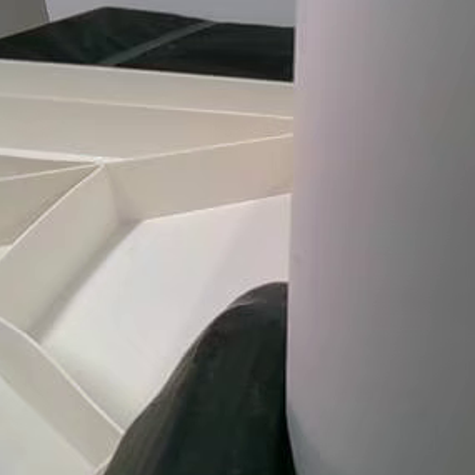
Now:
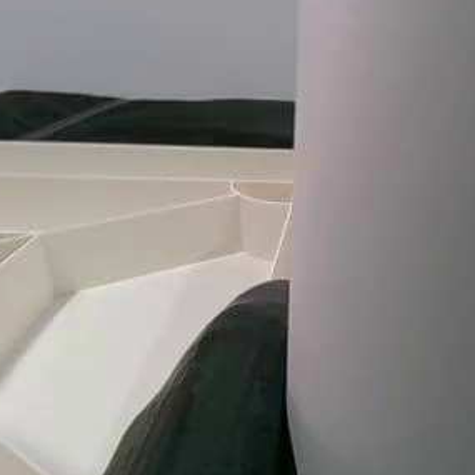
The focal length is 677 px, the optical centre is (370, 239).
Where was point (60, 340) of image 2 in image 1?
[121, 270]
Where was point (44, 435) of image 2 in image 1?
[97, 363]
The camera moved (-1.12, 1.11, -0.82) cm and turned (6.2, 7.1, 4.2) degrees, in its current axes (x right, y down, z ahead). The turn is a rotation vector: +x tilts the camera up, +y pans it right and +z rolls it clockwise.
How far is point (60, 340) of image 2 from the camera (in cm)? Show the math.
Match in image 1: (121, 270)
Lens distortion: small
Corrected for the turn = (121, 270) rotated by (-6.2, -7.1, -4.2) degrees = (23, 371)
Shift in x = 23 − 60 = -37 px
Pixels from centre = 23 − 370 = -347 px
Depth = (focal length × move right − pixels from centre × move ahead) ÷ shift = (677 × (-1.12) − (-347) × (-0.82)) ÷ (-37) = (-758.24 − 284.54) ÷ (-37) = -1042.78 ÷ (-37) = 28.2 cm
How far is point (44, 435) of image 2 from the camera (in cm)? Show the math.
Match in image 1: (97, 363)
Lens distortion: small
Corrected for the turn = (97, 363) rotated by (-6.2, -7.1, -4.2) degrees = (-2, 476)
Shift in x = -2 − 44 = -46 px
Pixels from centre = -2 − 370 = -372 px
Depth = (focal length × move right − pixels from centre × move ahead) ÷ shift = (677 × (-1.12) − (-372) × (-0.82)) ÷ (-46) = (-758.24 − 305.04) ÷ (-46) = -1063.28 ÷ (-46) = 23.1 cm
